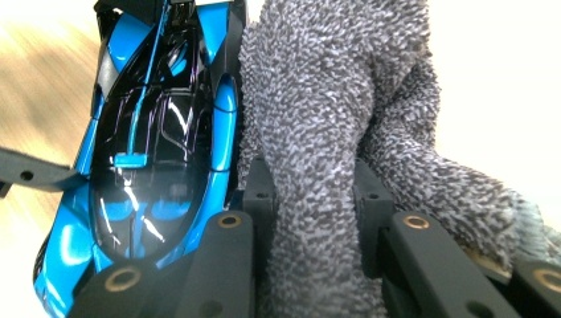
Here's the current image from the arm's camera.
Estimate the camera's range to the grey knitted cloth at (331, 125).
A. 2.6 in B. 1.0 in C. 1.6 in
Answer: A. 2.6 in
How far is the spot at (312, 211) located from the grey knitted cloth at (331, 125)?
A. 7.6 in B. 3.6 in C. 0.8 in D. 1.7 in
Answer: C. 0.8 in
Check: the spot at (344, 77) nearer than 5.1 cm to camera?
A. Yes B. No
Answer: B. No
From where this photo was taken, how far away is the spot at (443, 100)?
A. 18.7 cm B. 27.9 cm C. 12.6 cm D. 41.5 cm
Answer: C. 12.6 cm
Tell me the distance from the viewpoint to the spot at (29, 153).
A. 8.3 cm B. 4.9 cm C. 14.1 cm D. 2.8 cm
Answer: C. 14.1 cm
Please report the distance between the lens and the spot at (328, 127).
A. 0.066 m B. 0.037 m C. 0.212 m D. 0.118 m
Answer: A. 0.066 m
